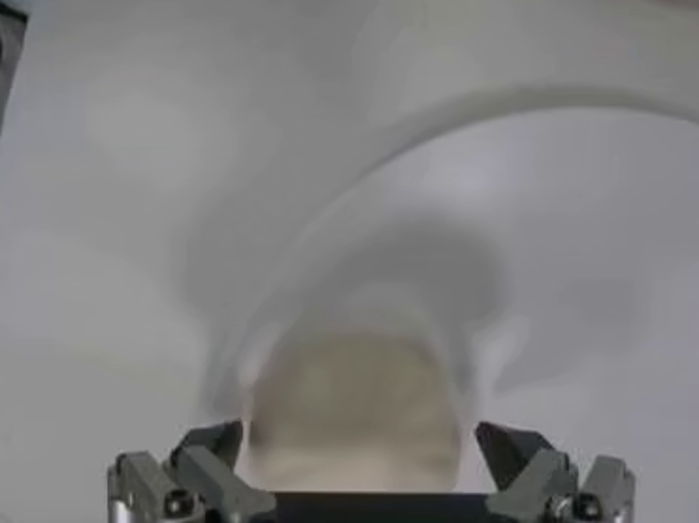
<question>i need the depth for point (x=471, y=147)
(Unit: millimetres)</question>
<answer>259 millimetres</answer>
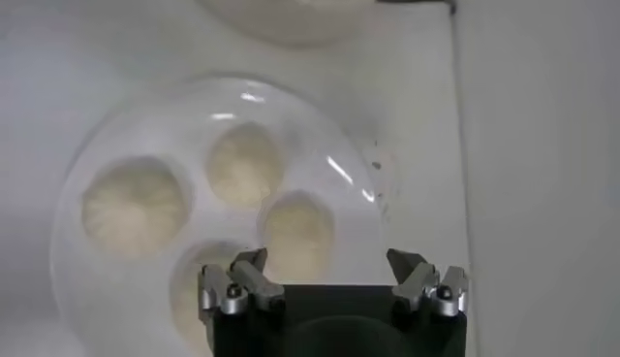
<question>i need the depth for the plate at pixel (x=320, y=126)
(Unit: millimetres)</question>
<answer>362 millimetres</answer>
